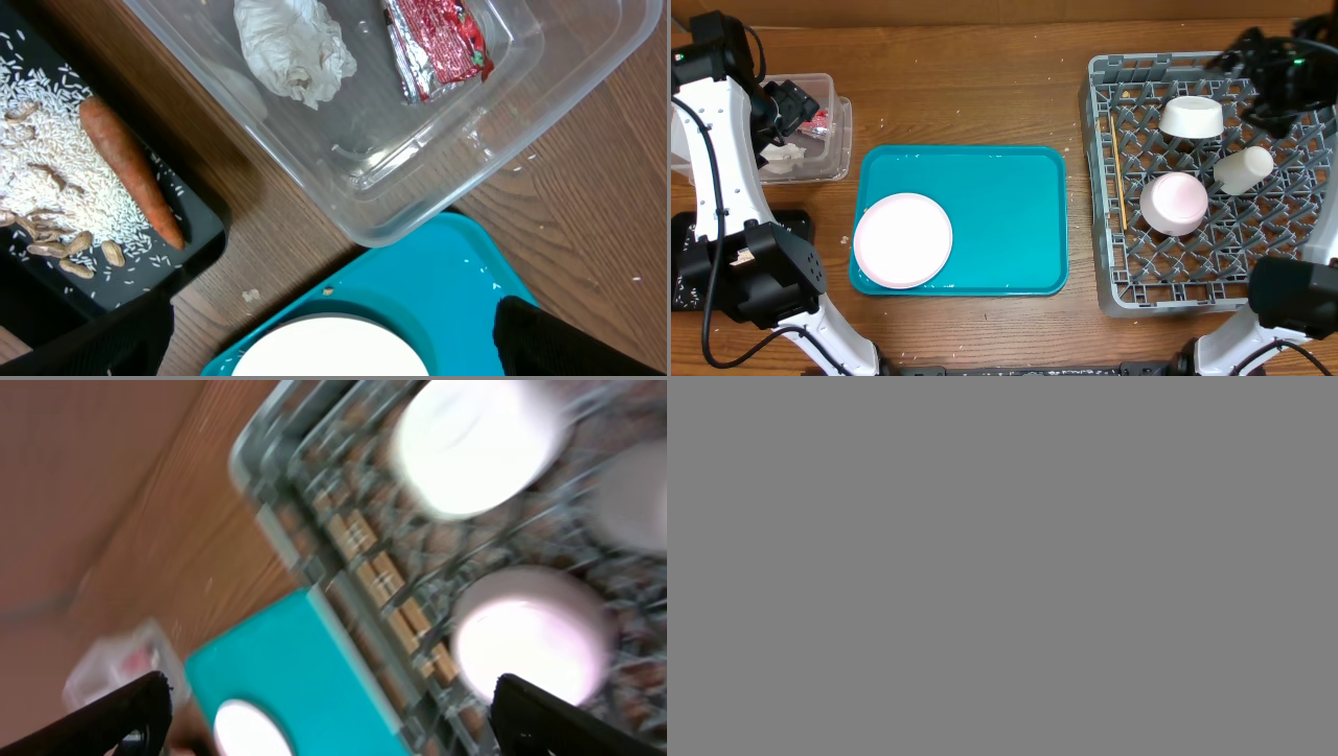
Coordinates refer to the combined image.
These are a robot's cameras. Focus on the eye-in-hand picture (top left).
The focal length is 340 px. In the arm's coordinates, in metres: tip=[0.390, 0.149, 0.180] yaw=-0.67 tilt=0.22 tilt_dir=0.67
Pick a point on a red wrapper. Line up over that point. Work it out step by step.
Red wrapper: pixel (438, 43)
Going straight down, the gripper lands at: (325, 214)
Offset right in the picture ≈ 0.074 m
Offset up in the picture ≈ 0.096 m
Picture right, in the arm's axes = (cos(yaw), sin(yaw)) = (cos(-0.67), sin(-0.67)) = (0.784, -0.621)
Picture up, in the arm's axes = (-sin(yaw), cos(yaw)) = (0.621, 0.784)
Move = offset right × picture right + offset up × picture up = 0.074 × (0.784, -0.621) + 0.096 × (0.621, 0.784) = (0.118, 0.029) m
Goal = tip + move = (0.390, 0.149) + (0.118, 0.029) = (0.508, 0.178) m
Length of the move = √(0.118² + 0.029²) = 0.122 m
Lined up before moving (within 0.02 m)? 0.122 ≥ 0.02, so no
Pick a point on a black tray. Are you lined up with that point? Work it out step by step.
Black tray: pixel (199, 224)
Going straight down, the gripper lands at: (325, 214)
Offset right in the picture ≈ -0.102 m
Offset up in the picture ≈ -0.039 m
Picture right, in the arm's axes = (cos(yaw), sin(yaw)) = (cos(-0.67), sin(-0.67)) = (0.784, -0.621)
Picture up, in the arm's axes = (-sin(yaw), cos(yaw)) = (0.621, 0.784)
Move = offset right × picture right + offset up × picture up = -0.102 × (0.784, -0.621) + (-0.039) × (0.621, 0.784) = (-0.104, 0.033) m
Goal = tip + move = (0.390, 0.149) + (-0.104, 0.033) = (0.286, 0.182) m
Length of the move = √((-0.104)² + 0.033²) = 0.109 m
Lined up (within 0.02 m)? 0.109 ≥ 0.02, so no
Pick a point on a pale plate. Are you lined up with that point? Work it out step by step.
Pale plate: pixel (328, 353)
Going straight down, the gripper lands at: (325, 214)
Offset right in the picture ≈ 0.004 m
Offset up in the picture ≈ -0.160 m
Picture right, in the arm's axes = (cos(yaw), sin(yaw)) = (cos(-0.67), sin(-0.67)) = (0.784, -0.621)
Picture up, in the arm's axes = (-sin(yaw), cos(yaw)) = (0.621, 0.784)
Move = offset right × picture right + offset up × picture up = 0.004 × (0.784, -0.621) + (-0.160) × (0.621, 0.784) = (-0.096, -0.128) m
Goal = tip + move = (0.390, 0.149) + (-0.096, -0.128) = (0.294, 0.021) m
Length of the move = √((-0.096)² + (-0.128)²) = 0.160 m
Lined up (within 0.02 m)? 0.160 ≥ 0.02, so no
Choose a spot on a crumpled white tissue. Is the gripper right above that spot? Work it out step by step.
Crumpled white tissue: pixel (293, 47)
Going straight down, the gripper lands at: (325, 214)
Offset right in the picture ≈ -0.019 m
Offset up in the picture ≈ 0.091 m
Picture right, in the arm's axes = (cos(yaw), sin(yaw)) = (cos(-0.67), sin(-0.67)) = (0.784, -0.621)
Picture up, in the arm's axes = (-sin(yaw), cos(yaw)) = (0.621, 0.784)
Move = offset right × picture right + offset up × picture up = -0.019 × (0.784, -0.621) + 0.091 × (0.621, 0.784) = (0.042, 0.083) m
Goal = tip + move = (0.390, 0.149) + (0.042, 0.083) = (0.432, 0.232) m
Length of the move = √(0.042² + 0.083²) = 0.093 m
Lined up (within 0.02 m)? 0.093 ≥ 0.02, so no
